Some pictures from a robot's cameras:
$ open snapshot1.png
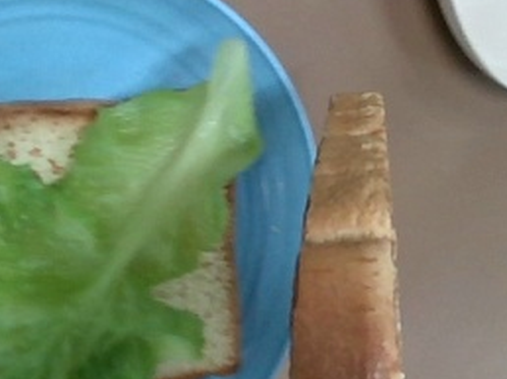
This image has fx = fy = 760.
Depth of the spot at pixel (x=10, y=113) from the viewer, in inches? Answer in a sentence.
The camera sees the spot at pixel (x=10, y=113) at a depth of 10.7 inches.

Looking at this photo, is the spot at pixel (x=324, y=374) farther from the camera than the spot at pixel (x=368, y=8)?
Nope

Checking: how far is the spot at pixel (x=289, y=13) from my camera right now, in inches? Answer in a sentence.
Relative to the camera, the spot at pixel (x=289, y=13) sits at a depth of 14.0 inches.

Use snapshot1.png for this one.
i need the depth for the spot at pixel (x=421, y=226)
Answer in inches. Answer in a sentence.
The depth of the spot at pixel (x=421, y=226) is 17.0 inches.

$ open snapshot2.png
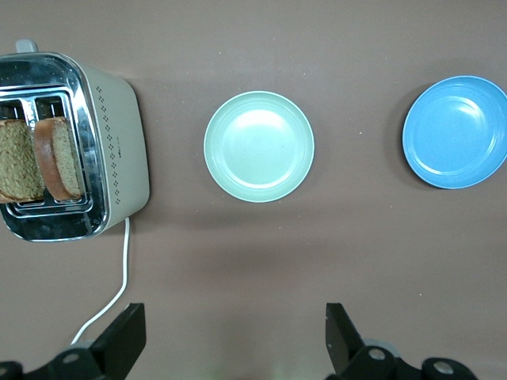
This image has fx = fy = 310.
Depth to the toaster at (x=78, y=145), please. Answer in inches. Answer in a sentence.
Looking through the camera, the toaster at (x=78, y=145) is about 15.7 inches away.

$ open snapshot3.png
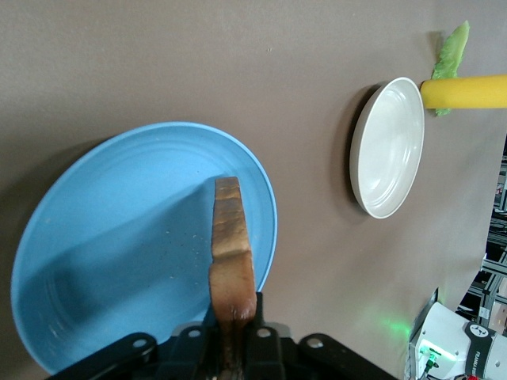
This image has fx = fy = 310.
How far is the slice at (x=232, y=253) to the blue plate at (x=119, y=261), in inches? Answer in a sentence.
From the slice at (x=232, y=253) to the blue plate at (x=119, y=261) it is 4.7 inches.

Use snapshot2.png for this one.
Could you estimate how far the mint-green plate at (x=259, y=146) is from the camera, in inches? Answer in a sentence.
The range from the camera to the mint-green plate at (x=259, y=146) is 22.5 inches.

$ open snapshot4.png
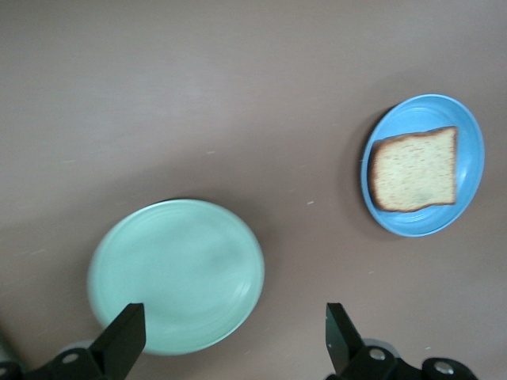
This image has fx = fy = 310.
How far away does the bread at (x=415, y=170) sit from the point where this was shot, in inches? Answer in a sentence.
From the viewpoint of this photo, the bread at (x=415, y=170) is 17.0 inches away.

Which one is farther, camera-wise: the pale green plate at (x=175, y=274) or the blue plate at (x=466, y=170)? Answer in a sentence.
Given the pale green plate at (x=175, y=274) and the blue plate at (x=466, y=170), the farther one from the lens is the blue plate.

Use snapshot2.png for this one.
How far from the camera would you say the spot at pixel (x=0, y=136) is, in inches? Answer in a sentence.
The spot at pixel (x=0, y=136) appears at a camera distance of 15.0 inches.

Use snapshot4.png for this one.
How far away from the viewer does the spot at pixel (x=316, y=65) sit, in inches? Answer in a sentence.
The spot at pixel (x=316, y=65) has a depth from the camera of 15.5 inches.

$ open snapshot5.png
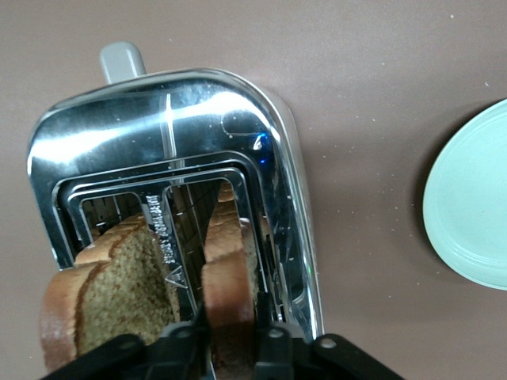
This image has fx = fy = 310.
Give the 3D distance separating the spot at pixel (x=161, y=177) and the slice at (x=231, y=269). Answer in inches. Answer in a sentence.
Taking depth into account, the spot at pixel (x=161, y=177) and the slice at (x=231, y=269) are 2.4 inches apart.

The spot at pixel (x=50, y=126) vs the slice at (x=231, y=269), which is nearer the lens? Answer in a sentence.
Of the spot at pixel (x=50, y=126) and the slice at (x=231, y=269), the camera is closer to the slice at (x=231, y=269).

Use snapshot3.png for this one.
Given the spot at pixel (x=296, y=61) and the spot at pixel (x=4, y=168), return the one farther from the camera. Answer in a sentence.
Of the spot at pixel (x=296, y=61) and the spot at pixel (x=4, y=168), the one sitting further away is the spot at pixel (x=296, y=61).

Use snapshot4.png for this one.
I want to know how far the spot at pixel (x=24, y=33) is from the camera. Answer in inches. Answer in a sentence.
Along the camera's viewing axis, the spot at pixel (x=24, y=33) is 12.3 inches out.

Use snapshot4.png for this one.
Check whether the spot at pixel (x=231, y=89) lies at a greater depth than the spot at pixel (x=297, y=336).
Nope

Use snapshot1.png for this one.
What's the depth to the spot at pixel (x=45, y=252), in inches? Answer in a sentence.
The spot at pixel (x=45, y=252) is at a depth of 10.0 inches.

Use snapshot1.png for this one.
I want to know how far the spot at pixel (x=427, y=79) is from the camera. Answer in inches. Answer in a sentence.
Measured from the camera, the spot at pixel (x=427, y=79) is 16.7 inches away.

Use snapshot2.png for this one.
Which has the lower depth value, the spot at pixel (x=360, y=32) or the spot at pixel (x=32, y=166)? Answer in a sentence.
Looking at the spot at pixel (x=360, y=32) and the spot at pixel (x=32, y=166), the camera sits closer to the spot at pixel (x=32, y=166).

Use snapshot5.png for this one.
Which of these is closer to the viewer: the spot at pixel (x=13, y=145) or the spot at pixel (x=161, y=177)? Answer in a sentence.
Comparing how far the spot at pixel (x=13, y=145) and the spot at pixel (x=161, y=177) are from the camera, the nearer is the spot at pixel (x=161, y=177).

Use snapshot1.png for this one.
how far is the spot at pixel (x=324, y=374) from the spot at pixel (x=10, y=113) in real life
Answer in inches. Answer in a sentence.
In the real scene, the spot at pixel (x=10, y=113) and the spot at pixel (x=324, y=374) are separated by 7.1 inches, point to point.

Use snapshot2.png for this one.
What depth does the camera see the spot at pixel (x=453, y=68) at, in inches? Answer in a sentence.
Seen from the camera, the spot at pixel (x=453, y=68) lies at a depth of 21.5 inches.

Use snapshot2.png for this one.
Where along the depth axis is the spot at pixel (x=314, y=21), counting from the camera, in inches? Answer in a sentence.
Seen from the camera, the spot at pixel (x=314, y=21) lies at a depth of 21.1 inches.

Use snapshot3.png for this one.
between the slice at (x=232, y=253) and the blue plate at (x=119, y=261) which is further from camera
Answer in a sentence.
Seen from the camera, of the slice at (x=232, y=253) and the blue plate at (x=119, y=261) the further one is the blue plate.

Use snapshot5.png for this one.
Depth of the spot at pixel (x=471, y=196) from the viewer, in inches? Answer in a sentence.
The spot at pixel (x=471, y=196) has a depth from the camera of 12.2 inches.

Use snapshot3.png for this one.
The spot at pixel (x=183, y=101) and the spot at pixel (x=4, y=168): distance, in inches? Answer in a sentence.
Measured point to point, the spot at pixel (x=183, y=101) and the spot at pixel (x=4, y=168) are 4.9 inches apart.

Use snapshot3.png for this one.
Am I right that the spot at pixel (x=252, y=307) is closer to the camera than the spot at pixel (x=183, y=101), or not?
Yep

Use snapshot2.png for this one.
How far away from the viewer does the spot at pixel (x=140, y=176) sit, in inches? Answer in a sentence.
From the lens, the spot at pixel (x=140, y=176) is about 21.3 inches away.

